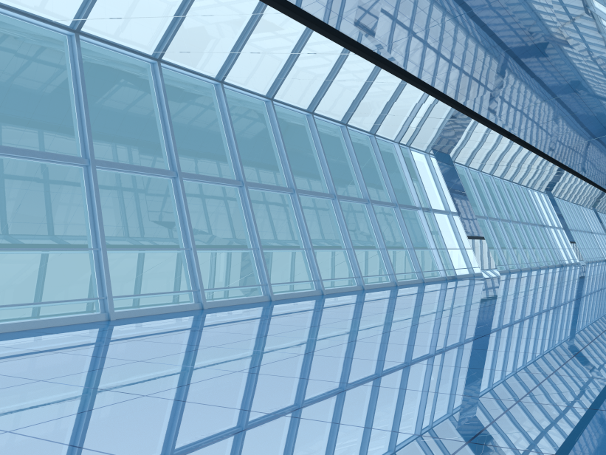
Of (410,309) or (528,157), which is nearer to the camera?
(410,309)

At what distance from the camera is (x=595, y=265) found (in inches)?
1512

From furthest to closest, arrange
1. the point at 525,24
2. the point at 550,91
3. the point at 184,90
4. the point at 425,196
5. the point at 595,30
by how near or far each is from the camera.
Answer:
the point at 184,90 → the point at 425,196 → the point at 550,91 → the point at 595,30 → the point at 525,24

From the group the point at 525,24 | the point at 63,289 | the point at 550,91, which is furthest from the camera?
the point at 63,289

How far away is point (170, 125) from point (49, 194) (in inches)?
1787

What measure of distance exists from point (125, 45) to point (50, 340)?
18.3ft

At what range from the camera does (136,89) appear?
5061 cm

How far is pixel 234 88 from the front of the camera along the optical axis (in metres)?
13.9

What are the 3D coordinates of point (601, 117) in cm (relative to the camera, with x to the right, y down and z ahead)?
(737, -270, 1559)

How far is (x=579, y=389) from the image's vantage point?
4.40m

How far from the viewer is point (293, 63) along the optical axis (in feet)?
33.1

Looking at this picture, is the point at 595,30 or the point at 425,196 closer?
the point at 595,30

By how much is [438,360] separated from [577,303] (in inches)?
262

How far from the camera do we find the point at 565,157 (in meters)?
20.3

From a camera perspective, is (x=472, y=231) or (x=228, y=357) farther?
(x=472, y=231)

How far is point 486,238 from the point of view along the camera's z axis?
4688cm

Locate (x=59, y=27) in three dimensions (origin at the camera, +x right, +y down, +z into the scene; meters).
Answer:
(-4.02, -3.18, 9.70)

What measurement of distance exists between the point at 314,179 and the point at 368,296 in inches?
1081

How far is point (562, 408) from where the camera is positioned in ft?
12.8

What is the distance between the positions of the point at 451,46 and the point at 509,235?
147 ft

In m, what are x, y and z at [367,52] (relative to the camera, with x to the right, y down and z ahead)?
(0.98, -2.56, 9.08)

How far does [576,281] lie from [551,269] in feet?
43.5

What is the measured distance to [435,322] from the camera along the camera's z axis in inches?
333
